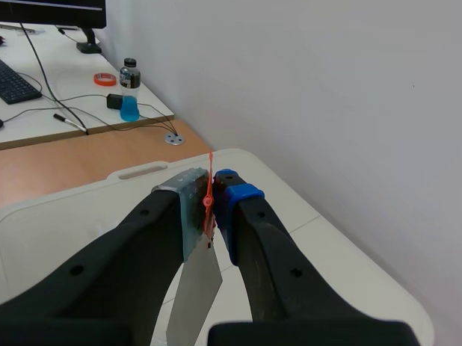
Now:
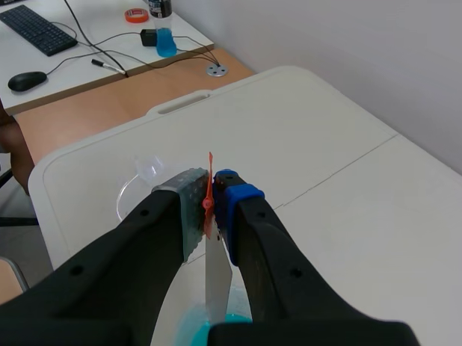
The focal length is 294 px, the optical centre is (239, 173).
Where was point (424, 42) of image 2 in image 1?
[342, 145]
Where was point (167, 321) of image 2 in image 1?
out of view
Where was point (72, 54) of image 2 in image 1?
[35, 105]
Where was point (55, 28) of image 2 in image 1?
[21, 78]
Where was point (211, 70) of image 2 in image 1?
[169, 138]
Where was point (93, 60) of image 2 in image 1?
[55, 115]
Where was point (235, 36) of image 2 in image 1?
[194, 112]
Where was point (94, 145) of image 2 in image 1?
[54, 202]
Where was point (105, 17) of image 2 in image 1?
[74, 76]
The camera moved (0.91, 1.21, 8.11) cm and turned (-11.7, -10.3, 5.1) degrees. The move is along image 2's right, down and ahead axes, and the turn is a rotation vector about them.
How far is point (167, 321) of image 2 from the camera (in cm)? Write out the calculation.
Same point in image 1: out of view, so can't triangulate
Depth ≈ 31.5 cm
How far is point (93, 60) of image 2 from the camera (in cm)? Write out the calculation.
Same point in image 1: (55, 115)
Lens distortion: small
Corrected for the turn = (55, 115) rotated by (11.7, 10.3, -5.1) degrees = (107, 72)
Parallax in x = 107 − 93 = 14 px
Pixels from centre = 107 − 239 = -132 px
Depth = (focal length × move right − pixels from centre × move ahead) / parallax = (294 × 0.91 − (-132) × 8.11) / 14 = (267.54 − (-1070.52)) / 14 = 1338.06 / 14 = 95.6 cm
